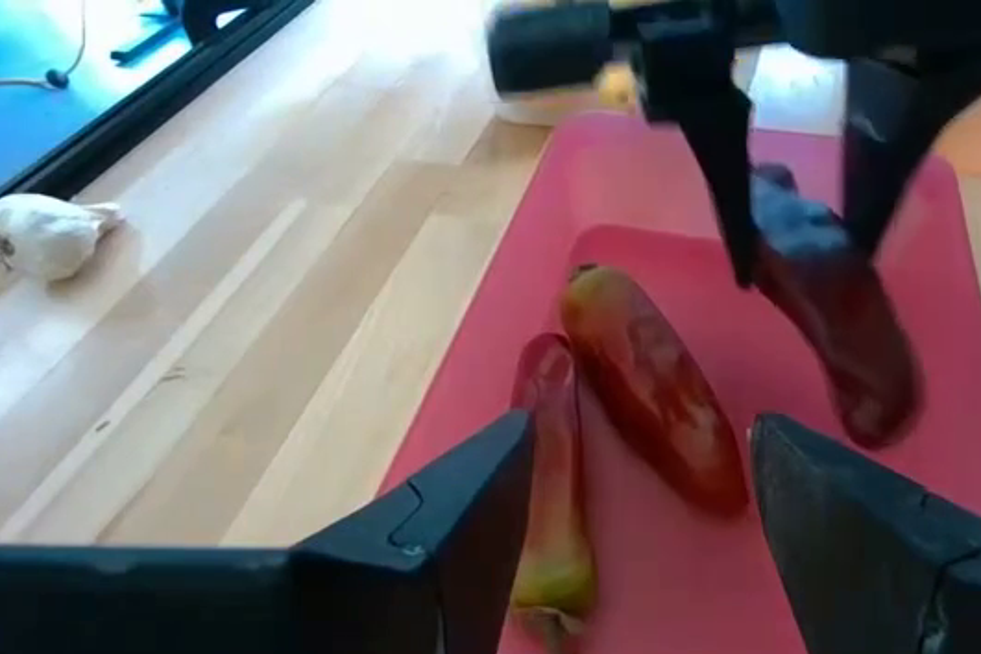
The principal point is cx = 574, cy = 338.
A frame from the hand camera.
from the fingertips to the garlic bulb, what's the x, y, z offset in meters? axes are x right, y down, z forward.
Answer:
(-0.295, -0.076, 0.207)
